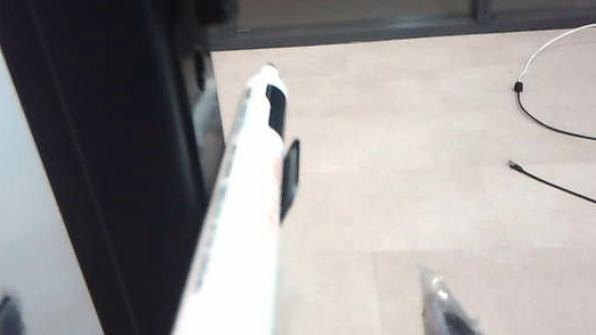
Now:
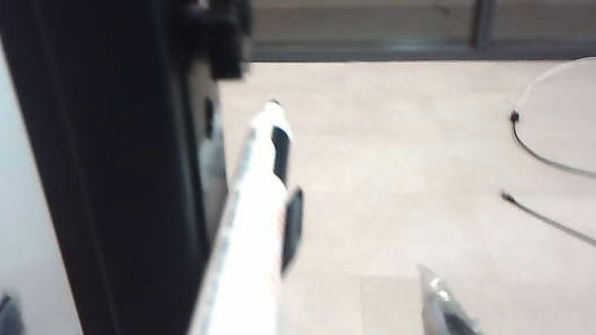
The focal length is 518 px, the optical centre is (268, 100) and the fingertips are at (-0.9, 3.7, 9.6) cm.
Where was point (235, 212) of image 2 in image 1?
[232, 163]
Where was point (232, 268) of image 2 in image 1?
[230, 210]
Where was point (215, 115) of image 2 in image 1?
[206, 69]
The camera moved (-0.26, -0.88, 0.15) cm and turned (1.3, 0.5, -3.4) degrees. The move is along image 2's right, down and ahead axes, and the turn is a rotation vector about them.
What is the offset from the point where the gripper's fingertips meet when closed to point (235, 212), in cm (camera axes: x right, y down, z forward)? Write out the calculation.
In image 1: (232, 163)
Lens distortion: small
With the camera's turn undone = (232, 163) rotated by (-1.3, -0.5, 3.4) degrees = (223, 173)
Shift in y = 173 - 212 = -39 px
Pixels from centre = 173 - 100 = 73 px
Depth = (focal length * move down - pixels from centre * move ahead) / shift = (518 * (-0.88) - 73 * 0.15) / (-39) = (-455.84 - 10.95) / (-39) = -466.79 / (-39) = 12.0 cm
Right of the camera = (x - centre x) * depth / focal length = (235 - 268) * 12.0 / 518 = -0.8 cm
Down from the camera = (y - centre y) * depth / focal length = (212 - 100) * 12.0 / 518 = 2.6 cm
Offset = (right, down, depth) - fingertips = (-0.8, 2.6, 12.0) - (-0.9, 3.7, 9.6) = (0.1, -1.1, 2.4) cm
Would the fingertips close on that exact spot? no
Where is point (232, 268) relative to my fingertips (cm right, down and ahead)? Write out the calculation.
In image 1: (230, 210)
Lens distortion: small
With the camera's turn undone = (230, 210) rotated by (-1.3, -0.5, 3.4) degrees = (218, 220)
Shift in y = 220 - 268 = -48 px
Pixels from centre = 220 - 100 = 120 px
Depth = (focal length * move down - pixels from centre * move ahead) / shift = (518 * (-0.88) - 120 * 0.15) / (-48) = (-455.84 - 18) / (-48) = -473.84 / (-48) = 9.9 cm
Right of the camera = (x - centre x) * depth / focal length = (232 - 268) * 9.9 / 518 = -0.7 cm
Down from the camera = (y - centre y) * depth / focal length = (268 - 100) * 9.9 / 518 = 3.2 cm
Offset = (right, down, depth) - fingertips = (-0.7, 3.2, 9.9) - (-0.9, 3.7, 9.6) = (0.2, -0.5, 0.3) cm
Would the fingertips close on that exact spot? maybe
